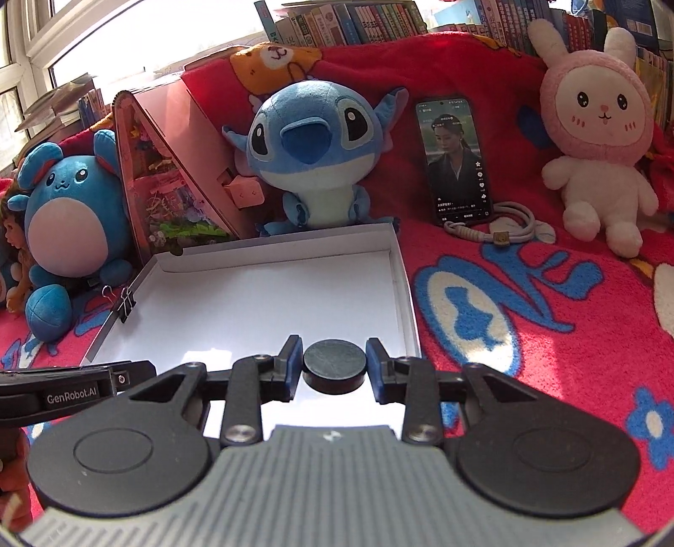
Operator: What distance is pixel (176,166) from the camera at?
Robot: Close to 30.0 centimetres.
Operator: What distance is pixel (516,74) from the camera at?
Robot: Close to 29.8 centimetres.
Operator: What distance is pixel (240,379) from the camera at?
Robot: Close to 8.0 centimetres.
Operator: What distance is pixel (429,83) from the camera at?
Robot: Close to 33.0 centimetres.
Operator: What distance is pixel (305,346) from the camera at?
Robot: Close to 25.2 centimetres.
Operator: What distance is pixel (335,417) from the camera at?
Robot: Close to 20.0 centimetres.
